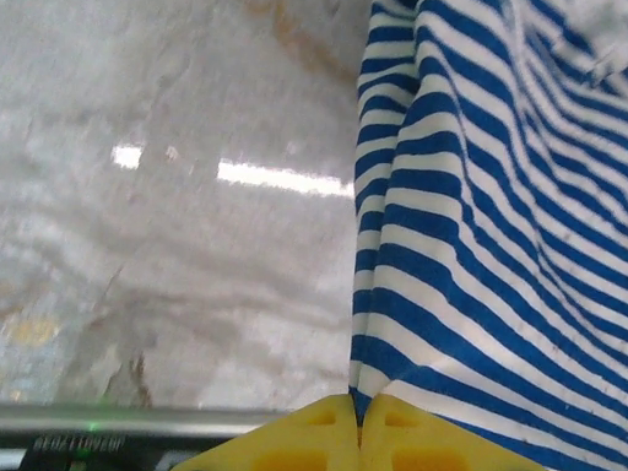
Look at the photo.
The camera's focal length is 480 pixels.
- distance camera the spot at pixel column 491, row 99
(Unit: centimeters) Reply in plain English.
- The distance from the camera to the spot at pixel column 491, row 99 is 15.1 cm.
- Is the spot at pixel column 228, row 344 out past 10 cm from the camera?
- yes
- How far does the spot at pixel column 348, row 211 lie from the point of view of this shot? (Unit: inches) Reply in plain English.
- The distance between the lens and the spot at pixel column 348, row 211 is 8.2 in.
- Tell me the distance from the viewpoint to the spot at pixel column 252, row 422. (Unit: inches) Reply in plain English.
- The depth of the spot at pixel column 252, row 422 is 11.2 in.
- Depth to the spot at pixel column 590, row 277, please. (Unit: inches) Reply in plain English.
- Looking through the camera, the spot at pixel column 590, row 277 is about 7.5 in away.
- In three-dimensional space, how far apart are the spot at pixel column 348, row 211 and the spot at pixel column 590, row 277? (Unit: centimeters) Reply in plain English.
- The vector from the spot at pixel column 348, row 211 to the spot at pixel column 590, row 277 has a length of 10.5 cm.
